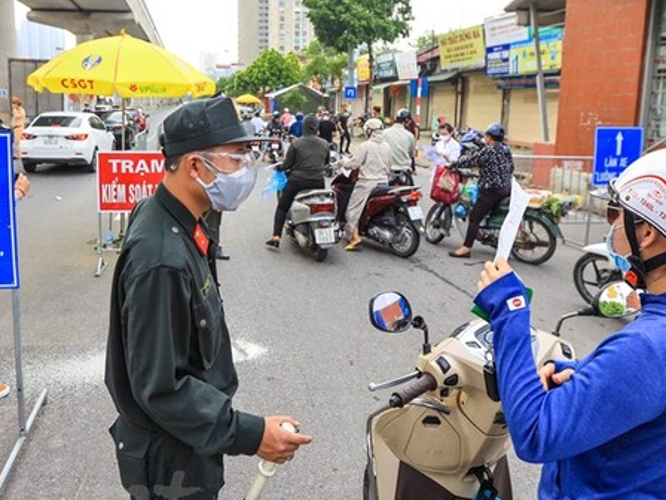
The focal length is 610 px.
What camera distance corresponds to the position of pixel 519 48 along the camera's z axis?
2202 centimetres

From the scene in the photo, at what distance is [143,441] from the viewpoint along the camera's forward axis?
182 cm

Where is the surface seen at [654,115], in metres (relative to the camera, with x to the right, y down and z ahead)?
(6.20, -2.60, 11.72)

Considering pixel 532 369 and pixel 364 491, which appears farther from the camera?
pixel 364 491

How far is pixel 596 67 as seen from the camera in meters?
12.4

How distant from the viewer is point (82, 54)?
8.11 m

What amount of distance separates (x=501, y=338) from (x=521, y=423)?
0.20 m

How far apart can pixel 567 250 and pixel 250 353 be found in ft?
18.7

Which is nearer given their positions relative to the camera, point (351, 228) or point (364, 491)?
point (364, 491)

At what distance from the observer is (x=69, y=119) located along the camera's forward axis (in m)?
15.3

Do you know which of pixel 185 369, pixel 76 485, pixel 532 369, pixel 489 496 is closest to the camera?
pixel 532 369

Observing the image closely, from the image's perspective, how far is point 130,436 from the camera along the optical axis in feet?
6.08

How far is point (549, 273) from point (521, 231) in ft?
2.12

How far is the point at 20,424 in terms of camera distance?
11.7 ft

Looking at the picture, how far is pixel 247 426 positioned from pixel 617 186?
119 centimetres

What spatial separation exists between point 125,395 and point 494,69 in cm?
2426

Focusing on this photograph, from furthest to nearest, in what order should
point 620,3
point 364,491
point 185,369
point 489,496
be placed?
1. point 620,3
2. point 364,491
3. point 489,496
4. point 185,369

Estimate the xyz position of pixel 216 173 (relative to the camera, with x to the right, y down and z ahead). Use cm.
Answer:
(-37, -24, 191)

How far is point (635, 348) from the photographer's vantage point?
127 centimetres

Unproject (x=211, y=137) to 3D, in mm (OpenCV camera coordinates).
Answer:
(-371, -345, 1856)

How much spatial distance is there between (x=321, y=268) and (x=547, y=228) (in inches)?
112

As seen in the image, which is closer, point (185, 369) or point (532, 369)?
point (532, 369)

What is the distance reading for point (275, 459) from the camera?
1856 millimetres
